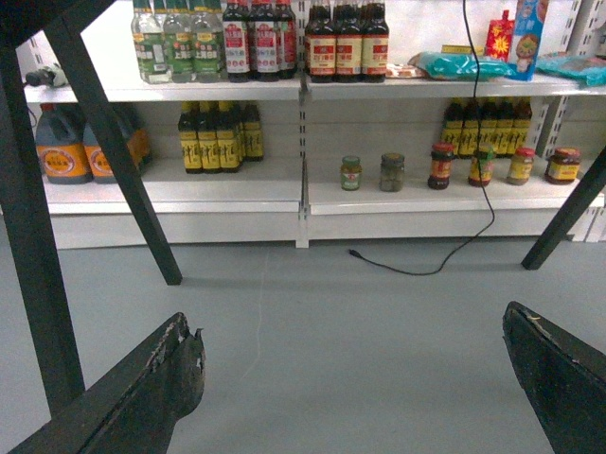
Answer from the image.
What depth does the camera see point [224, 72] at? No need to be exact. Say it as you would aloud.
One hundred eleven centimetres
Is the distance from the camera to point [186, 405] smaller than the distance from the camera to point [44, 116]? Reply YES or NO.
YES
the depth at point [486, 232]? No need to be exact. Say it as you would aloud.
One hundred twenty-two centimetres
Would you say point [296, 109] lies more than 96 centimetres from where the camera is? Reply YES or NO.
YES
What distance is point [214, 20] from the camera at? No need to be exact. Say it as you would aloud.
One hundred four centimetres
